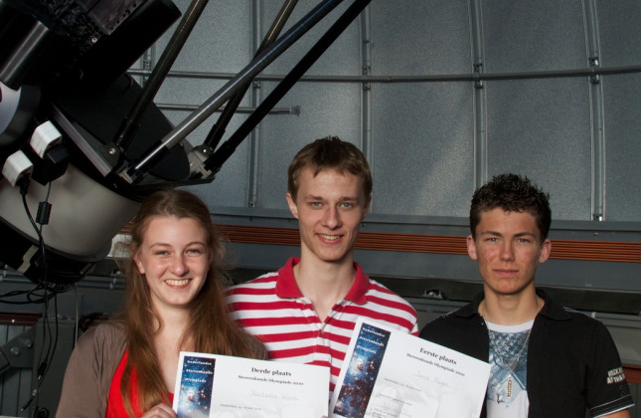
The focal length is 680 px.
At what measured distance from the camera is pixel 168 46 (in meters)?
2.58

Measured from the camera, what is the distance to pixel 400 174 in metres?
6.50

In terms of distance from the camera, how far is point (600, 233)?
5.65 metres

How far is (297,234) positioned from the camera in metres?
6.04

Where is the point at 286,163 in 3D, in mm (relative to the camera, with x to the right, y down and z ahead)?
(-329, -441, 6656)

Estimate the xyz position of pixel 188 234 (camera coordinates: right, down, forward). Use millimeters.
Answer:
(-451, 86, 2330)

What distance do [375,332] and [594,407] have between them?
0.80 metres

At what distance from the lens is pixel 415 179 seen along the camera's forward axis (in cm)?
646

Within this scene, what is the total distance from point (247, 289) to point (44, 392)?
2.87 meters

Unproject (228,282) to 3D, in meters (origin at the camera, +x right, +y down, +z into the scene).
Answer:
(-0.37, 0.29, 2.76)

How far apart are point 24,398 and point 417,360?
13.2 feet

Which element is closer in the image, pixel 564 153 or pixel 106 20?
pixel 106 20

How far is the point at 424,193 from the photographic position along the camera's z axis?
21.1ft

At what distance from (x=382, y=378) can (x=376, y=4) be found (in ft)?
17.0

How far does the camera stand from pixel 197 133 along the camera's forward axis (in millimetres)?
6738

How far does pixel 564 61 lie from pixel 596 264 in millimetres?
1965

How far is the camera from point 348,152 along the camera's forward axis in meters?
2.56

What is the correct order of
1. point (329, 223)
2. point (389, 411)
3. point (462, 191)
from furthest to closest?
point (462, 191), point (329, 223), point (389, 411)

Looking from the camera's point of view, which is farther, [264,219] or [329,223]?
[264,219]

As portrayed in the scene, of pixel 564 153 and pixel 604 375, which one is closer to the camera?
pixel 604 375

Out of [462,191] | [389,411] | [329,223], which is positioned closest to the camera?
[389,411]

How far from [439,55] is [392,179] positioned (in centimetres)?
128

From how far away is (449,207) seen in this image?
6.39 meters
